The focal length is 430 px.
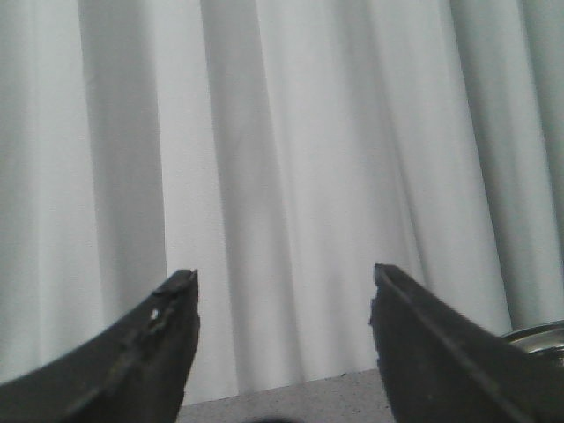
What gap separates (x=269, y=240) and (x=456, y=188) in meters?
0.279

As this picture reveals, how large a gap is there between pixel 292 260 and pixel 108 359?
1.890 ft

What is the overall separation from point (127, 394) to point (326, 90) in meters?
0.583

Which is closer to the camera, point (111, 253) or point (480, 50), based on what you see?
point (111, 253)

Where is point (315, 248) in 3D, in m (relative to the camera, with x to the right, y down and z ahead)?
(0.048, 0.079, 0.626)

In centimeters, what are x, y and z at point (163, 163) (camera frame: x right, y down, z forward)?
(-17.0, -4.3, 62.2)

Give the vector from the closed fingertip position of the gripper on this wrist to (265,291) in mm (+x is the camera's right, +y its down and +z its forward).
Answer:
(-24, 109, 519)

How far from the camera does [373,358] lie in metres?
0.632

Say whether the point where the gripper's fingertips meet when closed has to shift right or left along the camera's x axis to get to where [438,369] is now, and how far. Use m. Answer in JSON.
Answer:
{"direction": "right", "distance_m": 0.027}

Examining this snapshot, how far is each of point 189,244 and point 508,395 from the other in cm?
58.6

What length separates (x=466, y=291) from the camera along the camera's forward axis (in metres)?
0.634

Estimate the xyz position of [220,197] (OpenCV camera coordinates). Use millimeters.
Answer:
(-88, 6, 614)

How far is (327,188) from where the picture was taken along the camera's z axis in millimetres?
622

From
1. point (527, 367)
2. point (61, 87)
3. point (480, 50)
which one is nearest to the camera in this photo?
point (527, 367)

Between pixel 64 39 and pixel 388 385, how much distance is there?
639 millimetres

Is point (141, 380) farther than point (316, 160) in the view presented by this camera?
No

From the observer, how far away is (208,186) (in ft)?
2.017

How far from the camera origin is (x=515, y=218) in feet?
2.119

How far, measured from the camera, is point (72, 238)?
60.1cm

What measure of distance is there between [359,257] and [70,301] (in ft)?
1.343

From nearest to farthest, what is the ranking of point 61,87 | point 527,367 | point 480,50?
point 527,367
point 61,87
point 480,50

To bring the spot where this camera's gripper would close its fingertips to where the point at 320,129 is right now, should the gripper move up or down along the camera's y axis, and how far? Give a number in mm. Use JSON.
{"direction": "up", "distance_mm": 125}

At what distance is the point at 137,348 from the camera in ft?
0.245

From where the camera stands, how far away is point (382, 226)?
62.0cm

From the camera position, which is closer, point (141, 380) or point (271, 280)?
point (141, 380)

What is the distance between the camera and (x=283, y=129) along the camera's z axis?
63.4 centimetres

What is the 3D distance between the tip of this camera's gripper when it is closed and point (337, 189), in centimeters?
51.2
